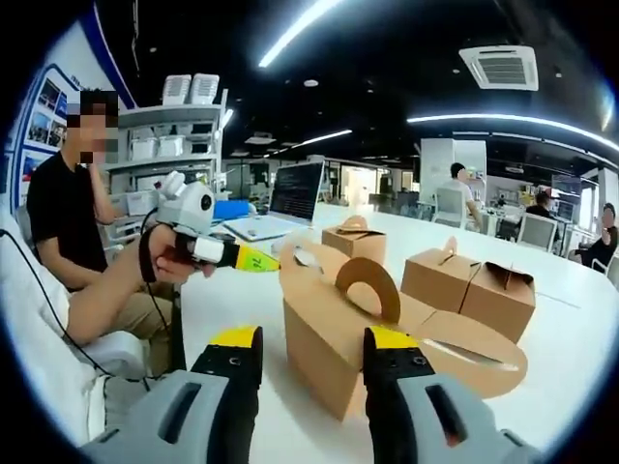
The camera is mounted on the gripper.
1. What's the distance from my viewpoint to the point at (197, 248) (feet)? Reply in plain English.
The range from the camera to the point at (197, 248) is 0.7 feet.
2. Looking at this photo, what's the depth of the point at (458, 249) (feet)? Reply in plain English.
The point at (458, 249) has a depth from the camera of 1.8 feet.
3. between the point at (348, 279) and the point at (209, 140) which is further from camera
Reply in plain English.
As for the point at (348, 279) and the point at (209, 140), the farther away is the point at (209, 140).
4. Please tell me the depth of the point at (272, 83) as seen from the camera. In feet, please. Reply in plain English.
From the lens, the point at (272, 83) is about 8.8 feet away.
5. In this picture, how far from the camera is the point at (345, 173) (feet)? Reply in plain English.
The distance from the camera to the point at (345, 173) is 17.2 feet.
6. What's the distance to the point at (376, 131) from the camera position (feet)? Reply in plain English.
In this image, the depth of the point at (376, 131) is roughly 14.9 feet.
